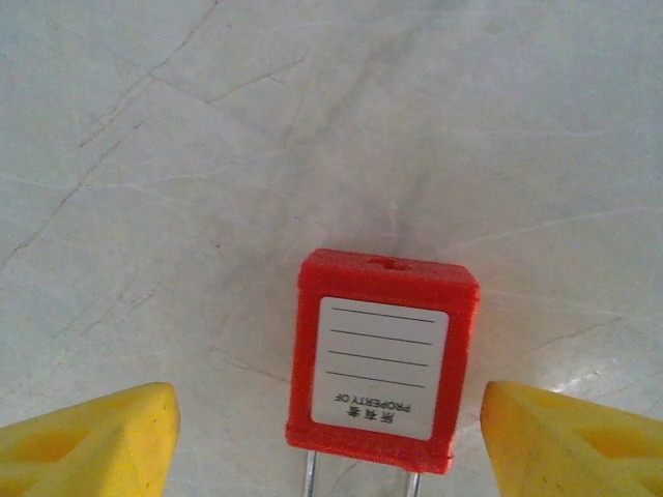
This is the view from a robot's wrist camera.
Can you confirm the jaws are lined up with the small red square padlock at (382,357) to within 4 cm? (Y/N)
=> Y
